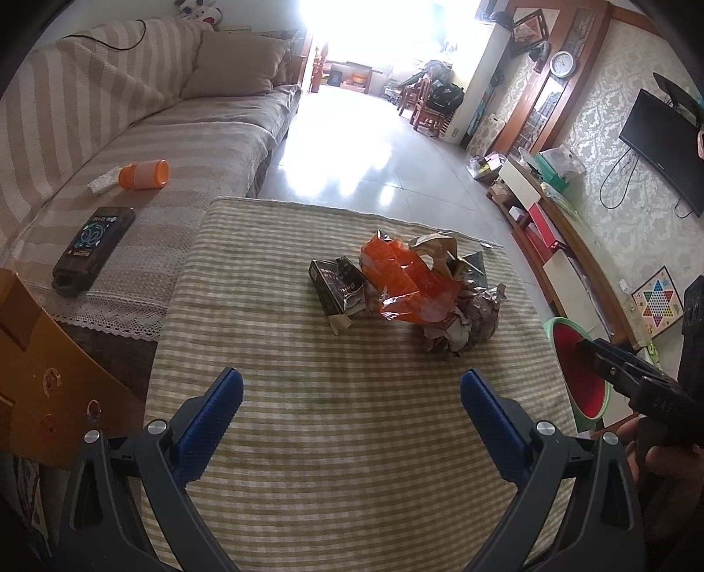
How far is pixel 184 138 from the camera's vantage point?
0.571 metres

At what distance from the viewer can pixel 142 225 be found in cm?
35.2

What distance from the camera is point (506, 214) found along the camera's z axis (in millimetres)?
1591

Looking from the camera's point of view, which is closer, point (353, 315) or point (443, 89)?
point (353, 315)

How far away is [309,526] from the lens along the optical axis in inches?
6.15

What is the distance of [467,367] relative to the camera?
0.291m

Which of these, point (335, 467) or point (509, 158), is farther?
point (509, 158)

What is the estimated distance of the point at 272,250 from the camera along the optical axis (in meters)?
0.318

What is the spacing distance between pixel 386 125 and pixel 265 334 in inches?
108.86

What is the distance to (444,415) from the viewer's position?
248 millimetres

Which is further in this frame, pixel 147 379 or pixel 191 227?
pixel 191 227

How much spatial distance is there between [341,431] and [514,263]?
1.510 meters

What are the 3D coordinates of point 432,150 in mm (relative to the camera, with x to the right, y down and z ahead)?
(746, -1362, 2178)

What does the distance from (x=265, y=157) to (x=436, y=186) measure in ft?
4.234

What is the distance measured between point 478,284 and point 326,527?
348 millimetres

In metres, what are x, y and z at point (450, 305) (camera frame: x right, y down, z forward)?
(0.097, 0.008, 0.255)

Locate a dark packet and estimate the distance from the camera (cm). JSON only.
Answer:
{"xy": [337, 286], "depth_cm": 28.7}

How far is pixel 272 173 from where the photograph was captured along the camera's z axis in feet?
4.083
